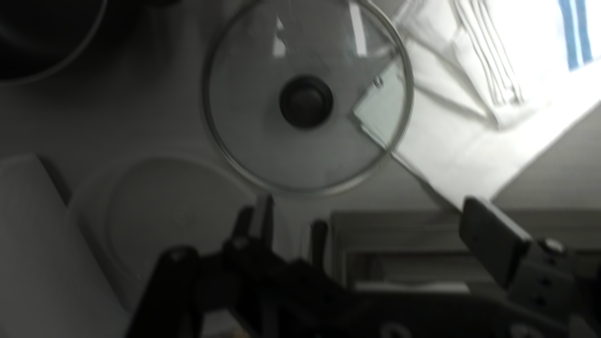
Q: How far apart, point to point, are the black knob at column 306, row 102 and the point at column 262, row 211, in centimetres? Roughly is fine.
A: 25 centimetres.
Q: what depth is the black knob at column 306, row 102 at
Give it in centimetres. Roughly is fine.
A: 37 centimetres.
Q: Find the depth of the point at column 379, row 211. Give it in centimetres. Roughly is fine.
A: 47 centimetres.
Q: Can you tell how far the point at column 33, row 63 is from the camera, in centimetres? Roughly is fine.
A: 39 centimetres.
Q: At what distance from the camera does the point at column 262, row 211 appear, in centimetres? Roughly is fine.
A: 14 centimetres.
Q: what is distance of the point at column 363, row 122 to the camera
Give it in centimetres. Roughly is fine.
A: 42 centimetres.
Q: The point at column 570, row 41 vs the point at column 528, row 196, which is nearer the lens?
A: The point at column 570, row 41.
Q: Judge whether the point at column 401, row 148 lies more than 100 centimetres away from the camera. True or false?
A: False.
